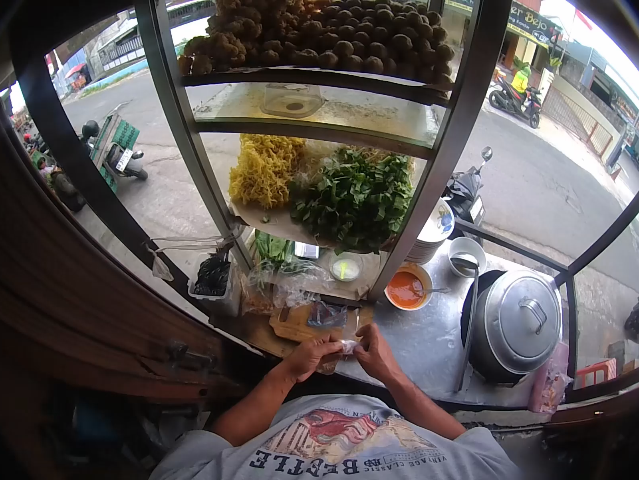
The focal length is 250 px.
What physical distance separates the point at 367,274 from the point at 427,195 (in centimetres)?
43.4

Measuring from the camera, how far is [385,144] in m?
0.29

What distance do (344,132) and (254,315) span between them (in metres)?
0.56

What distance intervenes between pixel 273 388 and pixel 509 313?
66.5cm

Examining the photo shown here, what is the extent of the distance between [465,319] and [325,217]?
0.54 m

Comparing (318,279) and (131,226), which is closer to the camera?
(131,226)

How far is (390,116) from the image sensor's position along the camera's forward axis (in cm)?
30.7

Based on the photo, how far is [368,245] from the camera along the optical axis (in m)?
0.45

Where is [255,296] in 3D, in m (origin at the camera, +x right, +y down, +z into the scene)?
(-0.187, 0.166, 0.686)

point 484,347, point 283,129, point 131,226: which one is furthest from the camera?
point 484,347

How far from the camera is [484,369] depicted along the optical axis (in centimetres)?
53.3

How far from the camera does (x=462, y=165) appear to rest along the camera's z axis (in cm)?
356.7

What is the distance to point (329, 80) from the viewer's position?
0.22 metres

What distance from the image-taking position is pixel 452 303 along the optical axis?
69.5cm

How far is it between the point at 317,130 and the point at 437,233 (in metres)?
0.49

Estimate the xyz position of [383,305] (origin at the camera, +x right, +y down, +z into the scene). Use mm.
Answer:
(191, 197, 701)

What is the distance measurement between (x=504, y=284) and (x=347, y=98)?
688 mm

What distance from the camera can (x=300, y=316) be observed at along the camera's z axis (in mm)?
659

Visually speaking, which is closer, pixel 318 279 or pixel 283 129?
pixel 283 129

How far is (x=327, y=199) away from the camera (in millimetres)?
459

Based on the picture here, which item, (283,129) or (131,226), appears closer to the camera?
(283,129)

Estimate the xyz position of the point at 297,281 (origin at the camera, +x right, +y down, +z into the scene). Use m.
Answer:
(-0.060, 0.113, 0.661)

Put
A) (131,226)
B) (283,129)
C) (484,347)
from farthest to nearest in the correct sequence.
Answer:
(484,347) > (131,226) > (283,129)
